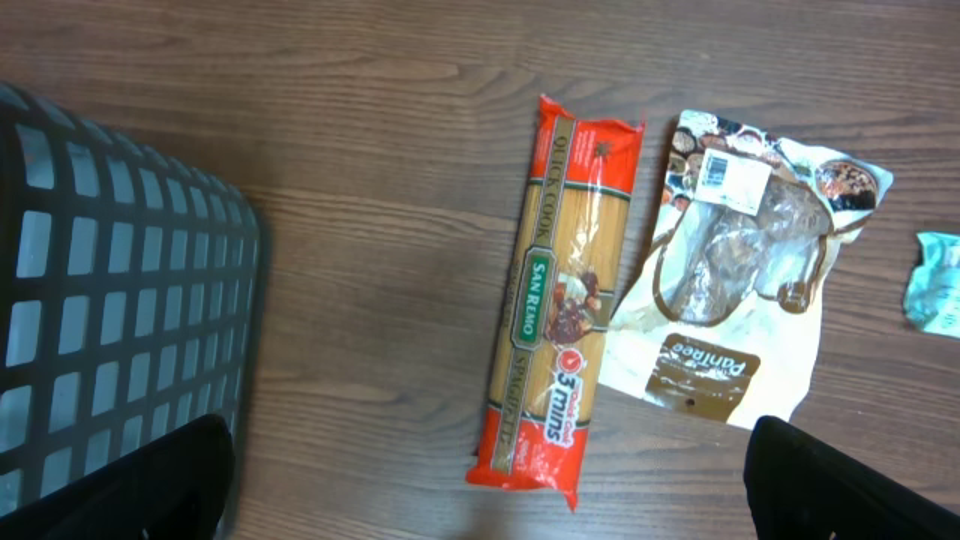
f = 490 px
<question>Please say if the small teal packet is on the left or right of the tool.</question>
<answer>right</answer>
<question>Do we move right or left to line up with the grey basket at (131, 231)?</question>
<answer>left</answer>
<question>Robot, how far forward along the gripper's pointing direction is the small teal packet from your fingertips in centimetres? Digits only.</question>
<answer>26</answer>
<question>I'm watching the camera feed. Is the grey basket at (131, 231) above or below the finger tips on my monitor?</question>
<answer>above</answer>
